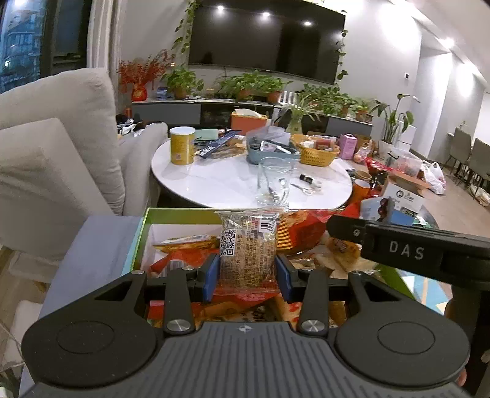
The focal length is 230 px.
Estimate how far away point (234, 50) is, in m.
1.866
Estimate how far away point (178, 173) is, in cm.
69.4
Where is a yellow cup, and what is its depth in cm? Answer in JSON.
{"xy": [181, 136], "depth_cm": 69.2}
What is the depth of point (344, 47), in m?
1.966
